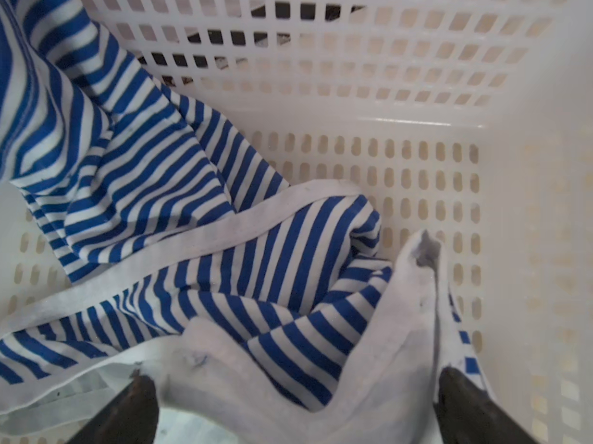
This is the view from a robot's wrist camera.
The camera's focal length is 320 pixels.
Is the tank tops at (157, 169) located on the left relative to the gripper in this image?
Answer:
yep
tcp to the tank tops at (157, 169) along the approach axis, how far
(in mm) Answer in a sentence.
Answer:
Moving straight along its axis, the tool tip reaches the level of the tank tops at (157, 169) after 95 mm.
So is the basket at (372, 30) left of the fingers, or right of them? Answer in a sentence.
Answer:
Relative to the end effector, the basket at (372, 30) falls on the right.
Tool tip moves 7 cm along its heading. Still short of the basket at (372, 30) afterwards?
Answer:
yep
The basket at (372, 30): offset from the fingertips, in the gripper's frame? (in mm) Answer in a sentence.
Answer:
The gripper should go 35 mm right, 88 mm up and 97 mm forward.
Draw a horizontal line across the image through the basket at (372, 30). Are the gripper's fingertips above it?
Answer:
Nope.
